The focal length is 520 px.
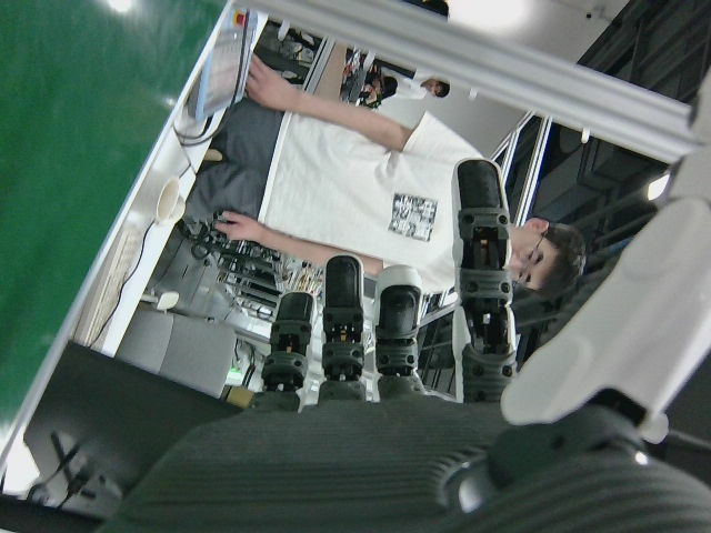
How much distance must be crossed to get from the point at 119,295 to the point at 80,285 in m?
0.78

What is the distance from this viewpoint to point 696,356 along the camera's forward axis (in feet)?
0.24

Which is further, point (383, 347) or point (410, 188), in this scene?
point (410, 188)

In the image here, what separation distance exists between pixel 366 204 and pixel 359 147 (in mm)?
157

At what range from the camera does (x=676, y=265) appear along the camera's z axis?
0.243 feet

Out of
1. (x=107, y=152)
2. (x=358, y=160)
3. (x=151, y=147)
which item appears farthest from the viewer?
(x=358, y=160)

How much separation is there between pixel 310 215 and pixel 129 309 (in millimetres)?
534

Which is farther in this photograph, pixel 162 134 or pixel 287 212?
pixel 287 212

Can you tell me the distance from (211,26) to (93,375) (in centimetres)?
35.9

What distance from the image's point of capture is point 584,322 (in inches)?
3.14

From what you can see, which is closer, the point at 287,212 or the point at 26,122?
the point at 26,122

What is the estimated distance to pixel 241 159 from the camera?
1.38 m

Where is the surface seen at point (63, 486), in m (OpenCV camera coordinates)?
(-0.400, 0.296, 0.700)

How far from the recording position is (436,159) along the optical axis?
4.627ft

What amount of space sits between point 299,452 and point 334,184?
1.34m

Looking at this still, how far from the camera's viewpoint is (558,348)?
0.263ft

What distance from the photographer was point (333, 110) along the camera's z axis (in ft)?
4.54

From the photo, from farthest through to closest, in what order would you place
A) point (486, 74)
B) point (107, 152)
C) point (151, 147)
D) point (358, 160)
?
point (358, 160)
point (486, 74)
point (151, 147)
point (107, 152)

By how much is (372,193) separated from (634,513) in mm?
1373

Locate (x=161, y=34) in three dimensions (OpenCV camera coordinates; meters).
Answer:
(-0.108, -0.130, 0.284)

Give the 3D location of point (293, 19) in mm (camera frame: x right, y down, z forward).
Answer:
(-72, -285, 584)

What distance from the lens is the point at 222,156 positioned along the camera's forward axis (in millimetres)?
1392

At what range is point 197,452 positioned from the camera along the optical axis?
0.283 feet
